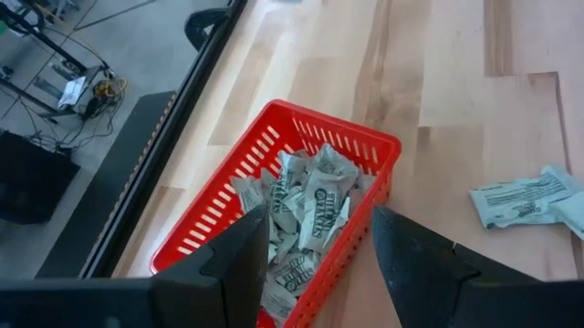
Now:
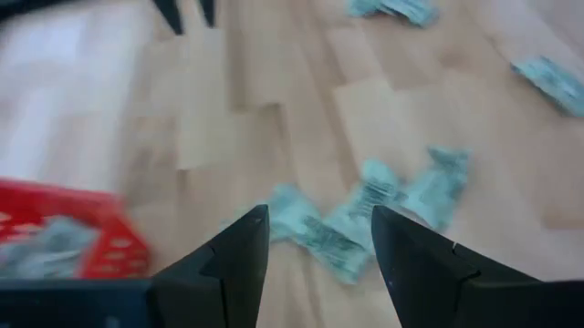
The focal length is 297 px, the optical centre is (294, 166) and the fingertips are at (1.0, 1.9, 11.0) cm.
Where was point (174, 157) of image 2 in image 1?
[417, 113]
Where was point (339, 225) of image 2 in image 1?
out of view
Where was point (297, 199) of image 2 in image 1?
[574, 187]
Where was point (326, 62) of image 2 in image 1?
out of view
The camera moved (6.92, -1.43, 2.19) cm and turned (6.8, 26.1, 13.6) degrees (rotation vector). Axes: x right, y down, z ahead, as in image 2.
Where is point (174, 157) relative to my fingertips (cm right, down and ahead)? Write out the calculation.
Match in image 1: (417, 113)
Lens distortion: small
Corrected for the turn = (417, 113) rotated by (-6.8, -26.1, -13.6) degrees = (265, 142)
Shift in x = 265 - 174 = 91 px
Pixels from centre = 265 - 294 = -29 px
Depth = (focal length * move right - pixels from centre * move ahead) / shift = (297 * 6.92 - (-29) * 2.19) / 91 = (2055.24 - (-63.51)) / 91 = 2118.75 / 91 = 23.3 cm
Right of the camera = (x - centre x) * depth / focal length = (174 - 294) * 23.3 / 297 = -9.4 cm
Down from the camera = (y - centre y) * depth / focal length = (157 - 166) * 23.3 / 297 = -0.7 cm
Offset = (right, down, depth) - fingertips = (-9.4, -0.7, 23.3) - (1.0, 1.9, 11.0) = (-10.4, -2.6, 12.3) cm
Between the fingers? no
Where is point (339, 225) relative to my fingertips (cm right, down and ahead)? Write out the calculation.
Match in image 1: out of view, so can't triangulate
Depth by eye: about 17.2 cm
Right of the camera = (x - centre x) * depth / focal length = (339 - 294) * 17.2 / 297 = 2.6 cm
Down from the camera = (y - centre y) * depth / focal length = (225 - 166) * 17.2 / 297 = 3.4 cm
Offset = (right, down, depth) - fingertips = (2.6, 3.4, 17.2) - (1.0, 1.9, 11.0) = (1.6, 1.5, 6.2) cm
Between the fingers? no
